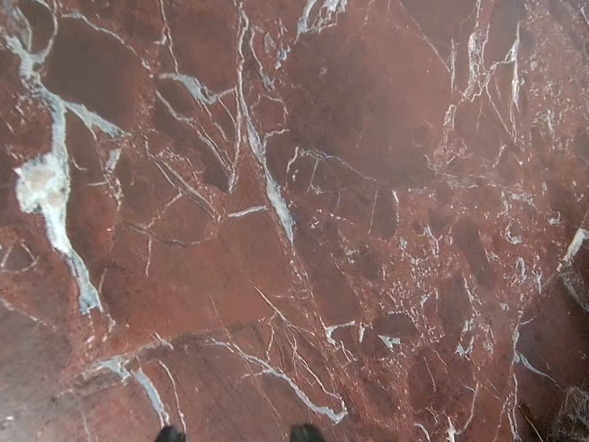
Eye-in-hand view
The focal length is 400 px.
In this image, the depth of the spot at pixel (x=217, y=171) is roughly 19.6 cm.
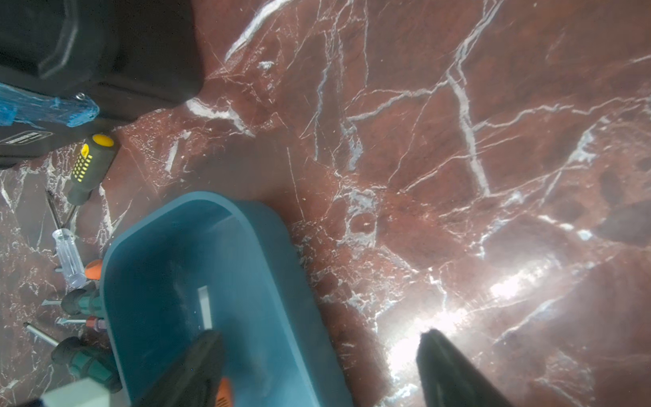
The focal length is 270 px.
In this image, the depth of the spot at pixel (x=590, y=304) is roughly 16.9 cm.
